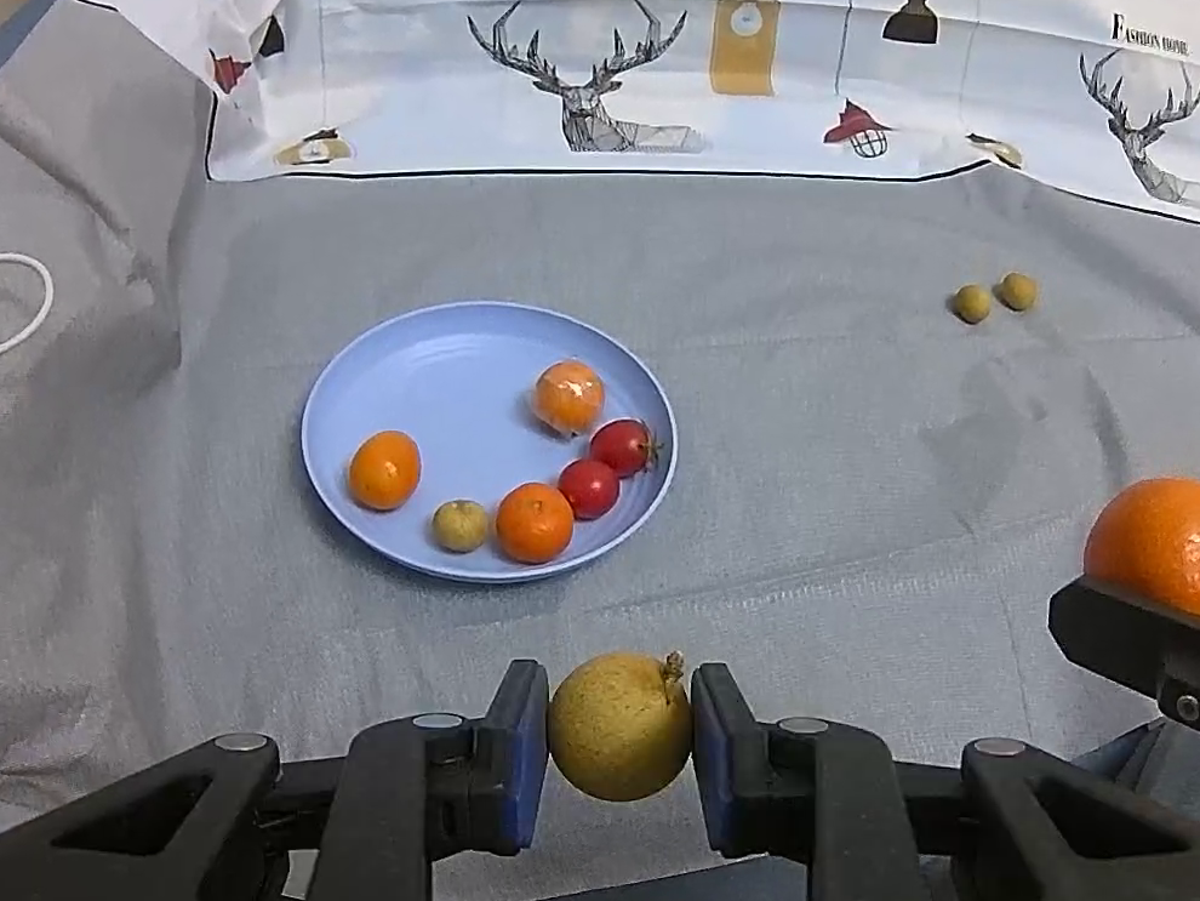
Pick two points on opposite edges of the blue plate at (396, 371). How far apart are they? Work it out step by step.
True size ~ 19.0 cm
Edges: (300, 443), (676, 443)
Size in the image = 676 - 300 = 376 px
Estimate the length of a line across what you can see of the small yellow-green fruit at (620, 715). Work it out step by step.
True size ~ 2.4 cm
Edges: (620, 651), (620, 803)
Size in the image = 803 - 651 = 152 px
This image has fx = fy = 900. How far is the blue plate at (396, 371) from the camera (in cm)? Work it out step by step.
Depth = focal length * true size / size in the image = 900 * 19.0 / 376 = 45.5 cm
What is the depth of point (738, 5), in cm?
70.5
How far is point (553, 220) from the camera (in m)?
0.611
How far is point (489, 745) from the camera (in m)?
0.106
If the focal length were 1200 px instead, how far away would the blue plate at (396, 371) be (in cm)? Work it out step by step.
Depth = focal length * true size / size in the image = 1200 * 19.0 / 376 = 60.6 cm
